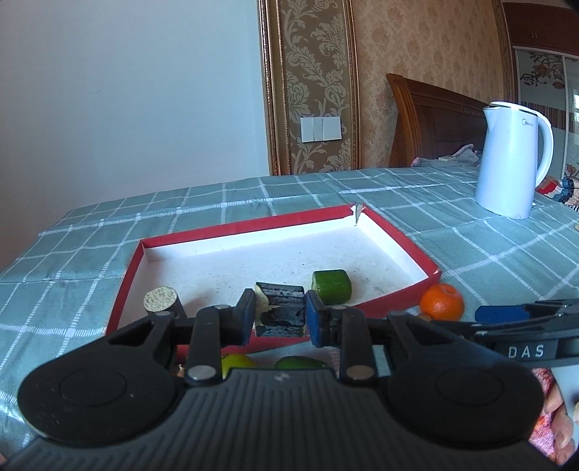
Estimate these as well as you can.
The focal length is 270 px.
Between the surface at 500,297 and the surface at 228,53, what's closest to the camera?
The surface at 500,297.
Need depth of the surface at 482,59 from the camera.
135.3 cm.
For my depth test, please say which of the surface at 464,116 and the surface at 126,208 is the farther object.
The surface at 464,116.
how far away is the surface at 464,116 from the surface at 344,241
151.9 cm.
Need depth of the surface at 442,315 from the camera.
18.6 cm.
Give an estimate of the distance between the surface at 482,59 and the surface at 442,315.
234.4 cm.
